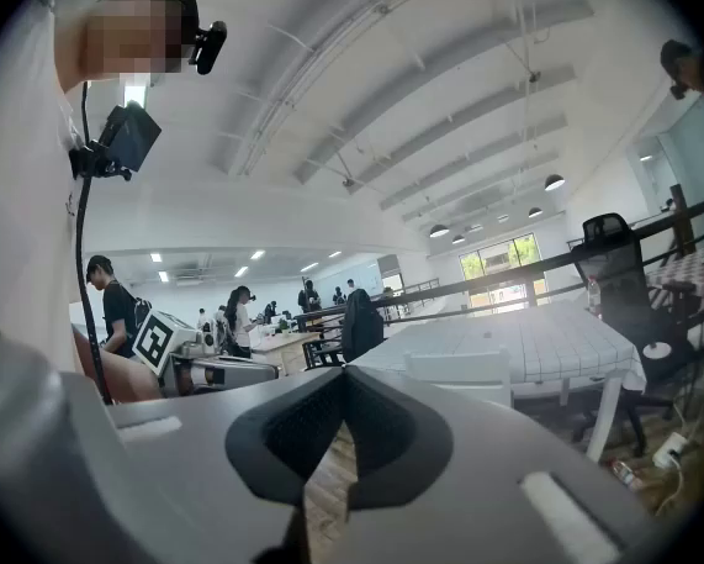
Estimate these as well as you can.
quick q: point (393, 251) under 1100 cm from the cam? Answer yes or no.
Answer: Yes.
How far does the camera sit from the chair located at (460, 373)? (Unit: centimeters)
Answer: The camera is separated from the chair located at (460, 373) by 57.9 cm.
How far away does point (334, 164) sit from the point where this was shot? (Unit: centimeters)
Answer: Relative to the camera, point (334, 164) sits at a depth of 325.8 cm.
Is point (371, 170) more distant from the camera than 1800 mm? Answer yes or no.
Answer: Yes.
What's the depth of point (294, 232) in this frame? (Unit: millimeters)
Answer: Point (294, 232) appears at a camera distance of 3079 mm.
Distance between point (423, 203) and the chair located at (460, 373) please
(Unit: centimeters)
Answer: Point (423, 203) and the chair located at (460, 373) sit about 578.1 cm from each other.
